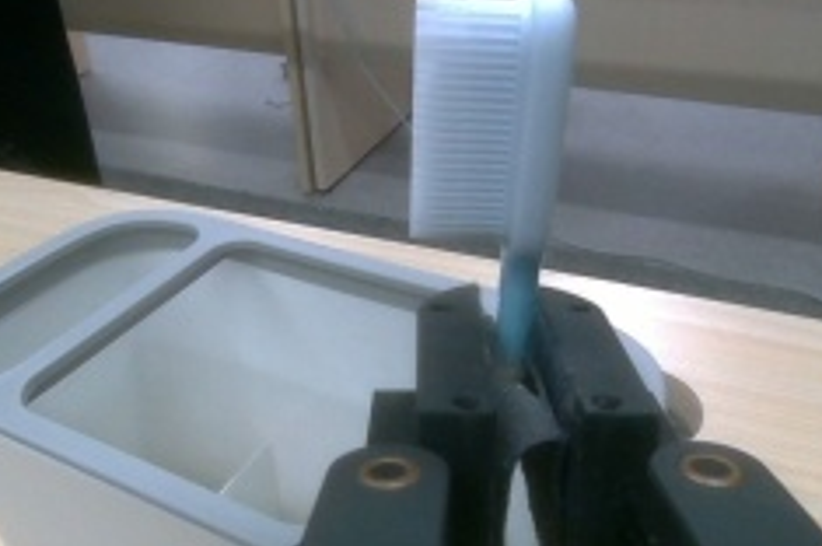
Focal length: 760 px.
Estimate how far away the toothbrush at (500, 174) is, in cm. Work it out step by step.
Real size ≈ 1.7 cm
Edges: (412, 172), (559, 177)
Apparent size = √((559 − 412)² + (177 − 172)²) = 147 px
Distance = focal length × real size ÷ apparent size = 760 × 1.7 ÷ 147 = 8.8 cm
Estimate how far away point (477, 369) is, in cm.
8.5
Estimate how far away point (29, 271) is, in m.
0.181
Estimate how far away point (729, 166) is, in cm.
198.8
